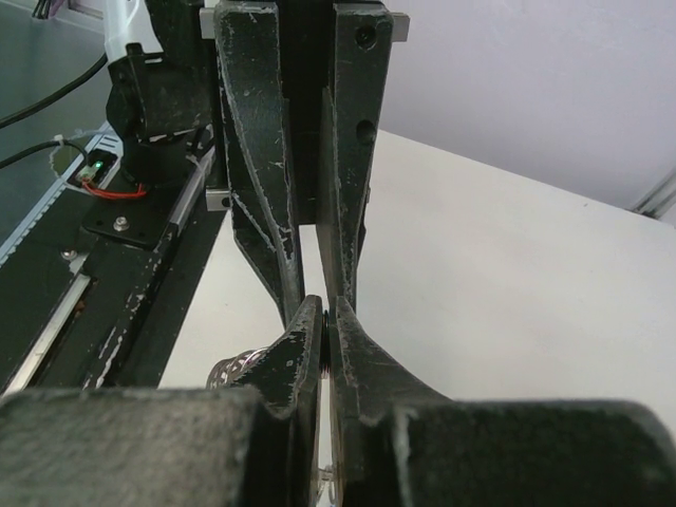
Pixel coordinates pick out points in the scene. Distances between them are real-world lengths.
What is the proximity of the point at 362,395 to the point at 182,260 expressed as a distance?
411 millimetres

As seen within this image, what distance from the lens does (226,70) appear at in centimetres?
15.5

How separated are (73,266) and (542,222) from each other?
0.59 meters

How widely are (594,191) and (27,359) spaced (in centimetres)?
87.0

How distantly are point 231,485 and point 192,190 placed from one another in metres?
0.50

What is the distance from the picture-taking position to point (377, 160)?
64.1 cm

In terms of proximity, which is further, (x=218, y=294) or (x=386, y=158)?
(x=386, y=158)

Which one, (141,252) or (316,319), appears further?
(141,252)

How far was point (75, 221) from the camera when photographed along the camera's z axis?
42.6 centimetres

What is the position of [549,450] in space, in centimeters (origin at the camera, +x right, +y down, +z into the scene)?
(1.5, 1.4, 3.2)

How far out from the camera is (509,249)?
598mm

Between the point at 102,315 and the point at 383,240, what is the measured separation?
308 mm

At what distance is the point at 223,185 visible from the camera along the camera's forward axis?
0.703 ft

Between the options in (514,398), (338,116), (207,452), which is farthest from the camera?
(514,398)

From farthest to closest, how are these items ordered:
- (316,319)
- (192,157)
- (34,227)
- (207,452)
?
(192,157) > (34,227) > (316,319) > (207,452)

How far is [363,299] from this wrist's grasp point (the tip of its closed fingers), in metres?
0.33

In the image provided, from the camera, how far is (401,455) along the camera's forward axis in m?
0.03

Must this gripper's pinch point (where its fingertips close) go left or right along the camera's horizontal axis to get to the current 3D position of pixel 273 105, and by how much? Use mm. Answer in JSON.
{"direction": "left", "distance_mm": 19}

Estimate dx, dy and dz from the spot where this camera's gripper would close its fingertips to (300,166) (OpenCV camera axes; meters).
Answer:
(-0.012, -0.055, 0.047)

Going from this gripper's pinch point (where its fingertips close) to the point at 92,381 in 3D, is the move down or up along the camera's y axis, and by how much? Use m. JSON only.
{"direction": "down", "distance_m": 0.081}

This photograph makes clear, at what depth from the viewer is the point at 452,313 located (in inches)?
19.60

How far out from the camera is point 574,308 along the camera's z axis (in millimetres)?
559

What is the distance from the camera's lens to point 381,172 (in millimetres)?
624

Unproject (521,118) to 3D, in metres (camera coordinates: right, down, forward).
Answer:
(0.296, -0.218, 0.734)

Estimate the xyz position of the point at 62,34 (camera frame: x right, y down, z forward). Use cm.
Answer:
(-37.7, -30.0, 61.1)

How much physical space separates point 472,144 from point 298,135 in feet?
2.14

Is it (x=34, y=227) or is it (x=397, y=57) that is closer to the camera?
(x=34, y=227)
